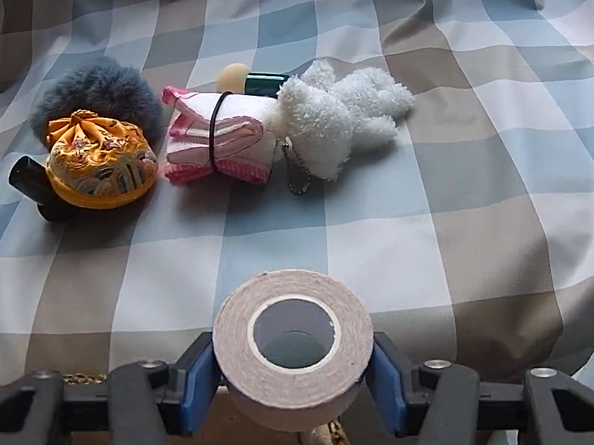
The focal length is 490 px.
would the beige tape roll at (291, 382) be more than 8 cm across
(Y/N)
N
